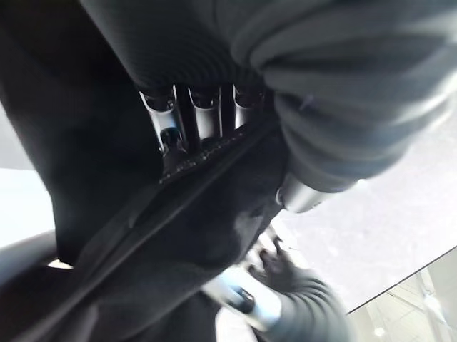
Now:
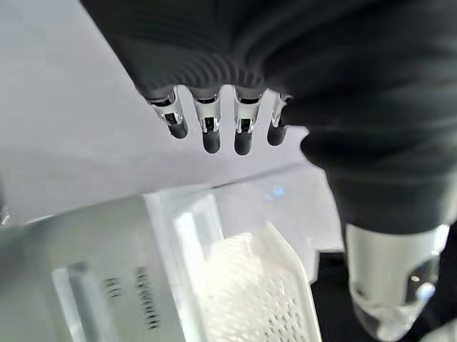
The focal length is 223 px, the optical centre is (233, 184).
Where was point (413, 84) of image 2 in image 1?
moved
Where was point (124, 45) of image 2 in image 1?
on the gripper
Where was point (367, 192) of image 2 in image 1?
on the gripper
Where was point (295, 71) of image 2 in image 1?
on the gripper
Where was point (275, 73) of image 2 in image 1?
on the gripper
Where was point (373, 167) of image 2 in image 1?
on the gripper
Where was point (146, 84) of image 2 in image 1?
on the gripper
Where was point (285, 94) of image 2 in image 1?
on the gripper
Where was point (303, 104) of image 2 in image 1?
on the gripper
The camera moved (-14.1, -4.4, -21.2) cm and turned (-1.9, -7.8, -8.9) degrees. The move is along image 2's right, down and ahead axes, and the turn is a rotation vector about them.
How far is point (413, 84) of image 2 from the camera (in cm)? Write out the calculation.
Match in image 1: it moved, so can't triangulate
Depth ≈ 4.5 cm
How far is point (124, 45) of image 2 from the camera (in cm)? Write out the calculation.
Match in image 1: it moves with the camera, so can't triangulate
Depth ≈ 6.8 cm
